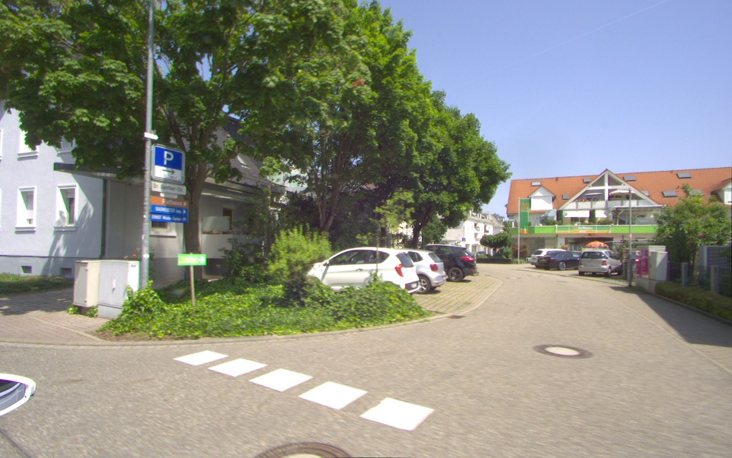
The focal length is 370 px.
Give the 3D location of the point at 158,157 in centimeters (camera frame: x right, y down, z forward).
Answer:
(-397, -144, 715)

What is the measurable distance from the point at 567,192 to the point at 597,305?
47.1 meters

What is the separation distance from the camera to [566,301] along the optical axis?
1122 cm

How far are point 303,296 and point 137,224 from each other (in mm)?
9315

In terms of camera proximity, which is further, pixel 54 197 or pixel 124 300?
pixel 54 197

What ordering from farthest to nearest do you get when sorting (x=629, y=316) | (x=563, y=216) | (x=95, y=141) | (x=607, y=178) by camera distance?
(x=607, y=178) → (x=563, y=216) → (x=629, y=316) → (x=95, y=141)

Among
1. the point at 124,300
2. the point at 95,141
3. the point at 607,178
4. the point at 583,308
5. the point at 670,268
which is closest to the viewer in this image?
the point at 124,300

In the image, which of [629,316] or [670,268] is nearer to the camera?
[629,316]

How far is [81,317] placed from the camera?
7.37m

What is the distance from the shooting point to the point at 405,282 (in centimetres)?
1018

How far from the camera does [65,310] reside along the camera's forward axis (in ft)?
26.4

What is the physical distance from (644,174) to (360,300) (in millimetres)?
58564

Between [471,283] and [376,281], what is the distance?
9.66 metres

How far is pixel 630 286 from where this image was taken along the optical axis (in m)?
16.4

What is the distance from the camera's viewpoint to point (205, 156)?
868 centimetres

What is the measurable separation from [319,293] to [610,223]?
42.8 m

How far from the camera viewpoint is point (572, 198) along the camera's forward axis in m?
48.3

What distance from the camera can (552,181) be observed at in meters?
55.5

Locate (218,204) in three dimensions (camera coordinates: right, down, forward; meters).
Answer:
(-6.93, -1.40, 17.55)

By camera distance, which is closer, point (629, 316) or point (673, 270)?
point (629, 316)

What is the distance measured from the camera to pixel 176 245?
15.4 metres

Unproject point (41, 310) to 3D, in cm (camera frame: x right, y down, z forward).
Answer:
(-696, 152, 803)

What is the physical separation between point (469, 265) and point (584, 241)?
34544 mm
